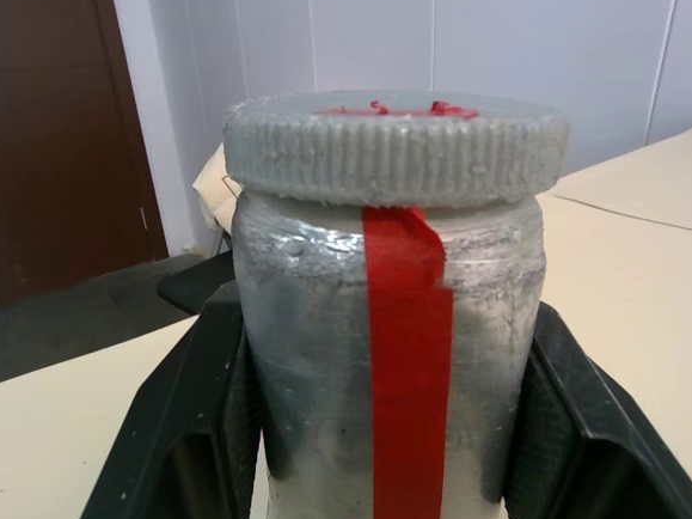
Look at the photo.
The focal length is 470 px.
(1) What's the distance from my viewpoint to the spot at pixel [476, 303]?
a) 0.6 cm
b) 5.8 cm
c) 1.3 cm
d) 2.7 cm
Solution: b) 5.8 cm
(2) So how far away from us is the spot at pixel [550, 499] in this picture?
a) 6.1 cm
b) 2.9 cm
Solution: a) 6.1 cm
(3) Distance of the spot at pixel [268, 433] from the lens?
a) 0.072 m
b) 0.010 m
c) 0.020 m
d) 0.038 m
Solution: a) 0.072 m
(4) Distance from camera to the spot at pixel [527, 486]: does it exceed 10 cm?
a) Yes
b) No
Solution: b) No
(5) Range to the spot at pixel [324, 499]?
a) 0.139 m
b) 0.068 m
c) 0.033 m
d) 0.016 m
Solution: b) 0.068 m
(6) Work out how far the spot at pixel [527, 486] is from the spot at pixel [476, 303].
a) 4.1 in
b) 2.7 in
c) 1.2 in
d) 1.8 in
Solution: c) 1.2 in
